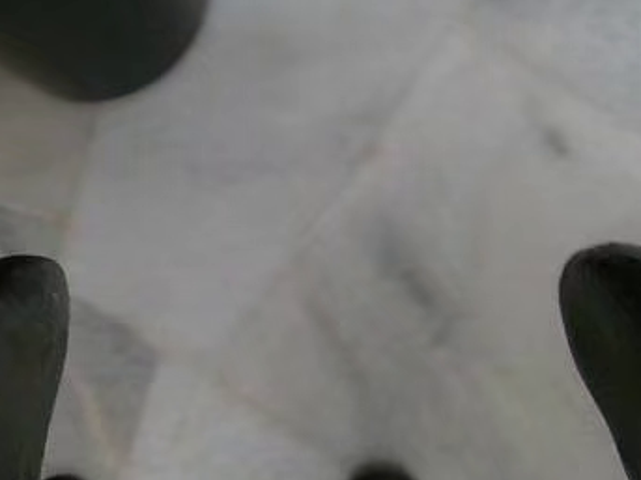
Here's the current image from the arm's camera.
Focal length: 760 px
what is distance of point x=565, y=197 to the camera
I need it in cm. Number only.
68.9
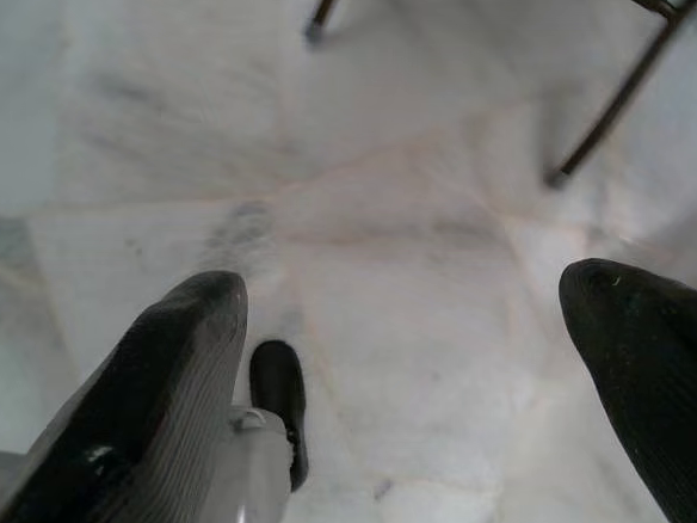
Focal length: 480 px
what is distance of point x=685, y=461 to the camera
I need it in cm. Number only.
6.5
